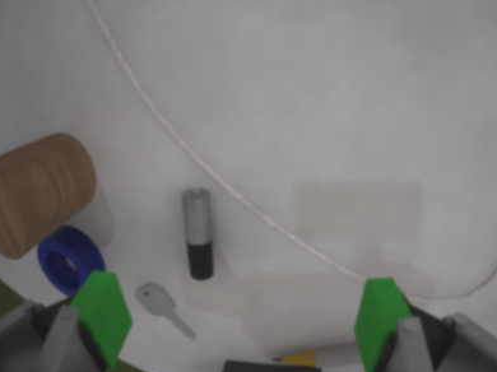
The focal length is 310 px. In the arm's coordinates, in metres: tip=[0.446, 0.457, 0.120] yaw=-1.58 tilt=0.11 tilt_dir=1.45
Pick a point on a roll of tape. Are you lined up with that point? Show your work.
Roll of tape: at (75, 251)
Where the gripper would land: (266, 209)
Error right in the picture: about -0.120 m
Error up in the picture: about -0.029 m
Picture right, in the arm's axes = (cos(yaw), sin(yaw)) = (cos(-1.58), sin(-1.58)) = (-0.009, -1.000)
Picture up, in the arm's axes = (-sin(yaw), cos(yaw)) = (1.000, -0.009)
Move = error right * picture right + error up * picture up = -0.120 * (-0.009, -1.000) + (-0.029) * (1.000, -0.009) = (-0.028, 0.120) m
New position = tip + move = (0.446, 0.457) + (-0.028, 0.120) = (0.418, 0.577) m
Length of the move = sqrt((-0.028)^2 + 0.120^2) = 0.123 m
Lined up (within 0.02 m)? 0.123 >= 0.02, so no
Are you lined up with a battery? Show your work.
Battery: at (198, 232)
Where the gripper would land: (266, 209)
Error right in the picture: about -0.033 m
Error up in the picture: about -0.008 m
Picture right, in the arm's axes = (cos(yaw), sin(yaw)) = (cos(-1.58), sin(-1.58)) = (-0.009, -1.000)
Picture up, in the arm's axes = (-sin(yaw), cos(yaw)) = (1.000, -0.009)
Move = error right * picture right + error up * picture up = -0.033 * (-0.009, -1.000) + (-0.008) * (1.000, -0.009) = (-0.008, 0.033) m
New position = tip + move = (0.446, 0.457) + (-0.008, 0.033) = (0.438, 0.490) m
Length of the move = sqrt((-0.008)^2 + 0.033^2) = 0.034 m
Lined up (within 0.02 m)? 0.034 >= 0.02, so no
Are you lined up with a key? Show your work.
Key: at (161, 306)
Where the gripper would land: (266, 209)
Error right in the picture: about -0.072 m
Error up in the picture: about -0.076 m
Picture right, in the arm's axes = (cos(yaw), sin(yaw)) = (cos(-1.58), sin(-1.58)) = (-0.009, -1.000)
Picture up, in the arm's axes = (-sin(yaw), cos(yaw)) = (1.000, -0.009)
Move = error right * picture right + error up * picture up = -0.072 * (-0.009, -1.000) + (-0.076) * (1.000, -0.009) = (-0.075, 0.073) m
New position = tip + move = (0.446, 0.457) + (-0.075, 0.073) = (0.371, 0.530) m
Length of the move = sqrt((-0.075)^2 + 0.073^2) = 0.105 m
Lined up (within 0.02 m)? 0.105 >= 0.02, so no
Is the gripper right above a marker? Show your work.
Marker: at (325, 357)
Where the gripper would land: (266, 209)
Error right in the picture: about 0.040 m
Error up in the picture: about -0.100 m
Picture right, in the arm's axes = (cos(yaw), sin(yaw)) = (cos(-1.58), sin(-1.58)) = (-0.009, -1.000)
Picture up, in the arm's axes = (-sin(yaw), cos(yaw)) = (1.000, -0.009)
Move = error right * picture right + error up * picture up = 0.040 * (-0.009, -1.000) + (-0.100) * (1.000, -0.009) = (-0.100, -0.039) m
New position = tip + move = (0.446, 0.457) + (-0.100, -0.039) = (0.346, 0.418) m
Length of the move = sqrt((-0.100)^2 + (-0.039)^2) = 0.107 m
Lined up (within 0.02 m)? 0.107 >= 0.02, so no
